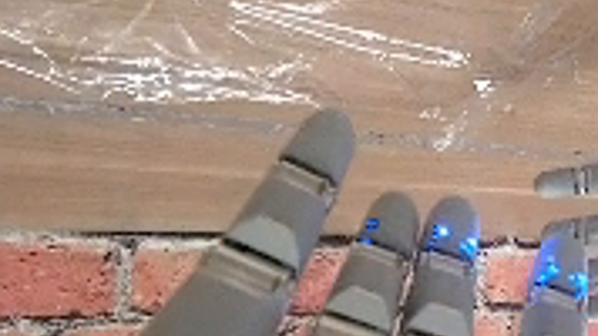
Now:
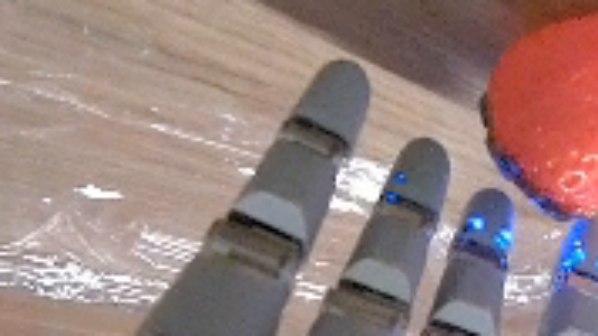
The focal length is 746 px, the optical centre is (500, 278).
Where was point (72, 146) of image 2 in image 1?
out of view
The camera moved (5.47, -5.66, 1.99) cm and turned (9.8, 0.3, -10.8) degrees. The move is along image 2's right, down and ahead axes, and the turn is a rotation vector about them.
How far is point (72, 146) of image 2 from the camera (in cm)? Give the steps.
Match in image 1: out of view, so can't triangulate
Estimated depth ≈ 25.0 cm
